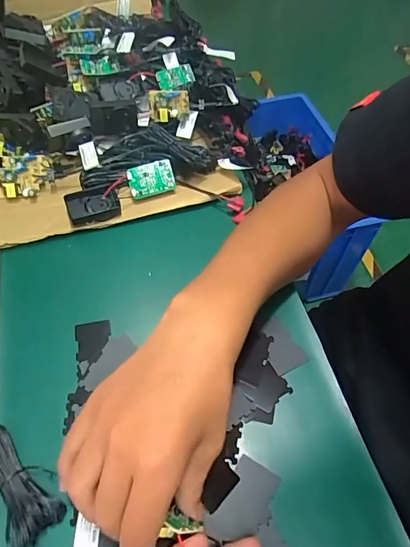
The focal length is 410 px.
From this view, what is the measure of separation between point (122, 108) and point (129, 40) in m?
0.14

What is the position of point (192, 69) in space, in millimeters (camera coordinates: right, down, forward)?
(-19, -278, 546)

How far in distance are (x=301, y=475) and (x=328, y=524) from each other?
0.04 meters

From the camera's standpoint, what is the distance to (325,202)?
14.75 inches

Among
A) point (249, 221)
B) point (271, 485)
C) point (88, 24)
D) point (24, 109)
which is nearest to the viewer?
point (271, 485)

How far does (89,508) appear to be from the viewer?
0.880 feet

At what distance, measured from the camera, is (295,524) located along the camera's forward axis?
315mm

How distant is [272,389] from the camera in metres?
0.37

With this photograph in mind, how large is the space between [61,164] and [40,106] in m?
0.08

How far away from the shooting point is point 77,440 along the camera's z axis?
270 millimetres

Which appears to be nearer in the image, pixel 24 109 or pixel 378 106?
pixel 378 106

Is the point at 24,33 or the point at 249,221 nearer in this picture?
the point at 249,221

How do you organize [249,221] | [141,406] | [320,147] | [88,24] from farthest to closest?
[320,147] → [88,24] → [249,221] → [141,406]

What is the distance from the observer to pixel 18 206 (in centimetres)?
47.1

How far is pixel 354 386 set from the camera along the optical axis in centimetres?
46.9

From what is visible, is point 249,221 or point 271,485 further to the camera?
point 249,221

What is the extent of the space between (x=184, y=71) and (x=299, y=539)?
0.52 meters

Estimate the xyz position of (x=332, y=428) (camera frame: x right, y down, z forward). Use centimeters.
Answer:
(10.6, 12.9, 35.6)

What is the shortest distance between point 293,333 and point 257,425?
95 millimetres

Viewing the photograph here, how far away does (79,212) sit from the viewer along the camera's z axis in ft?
1.49

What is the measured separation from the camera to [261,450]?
342mm

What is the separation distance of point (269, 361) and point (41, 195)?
1.074ft

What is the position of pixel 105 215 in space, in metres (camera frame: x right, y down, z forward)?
(-0.115, -0.066, 0.453)
